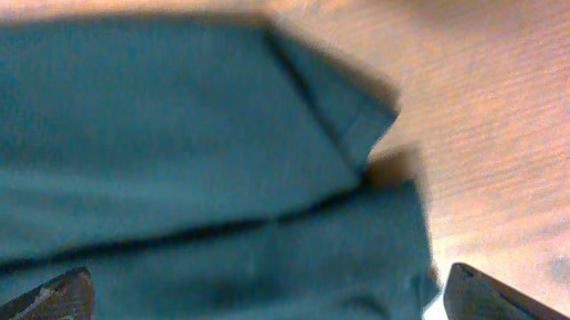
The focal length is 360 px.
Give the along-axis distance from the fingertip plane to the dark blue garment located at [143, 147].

137 mm

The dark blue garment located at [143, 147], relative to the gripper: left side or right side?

Left

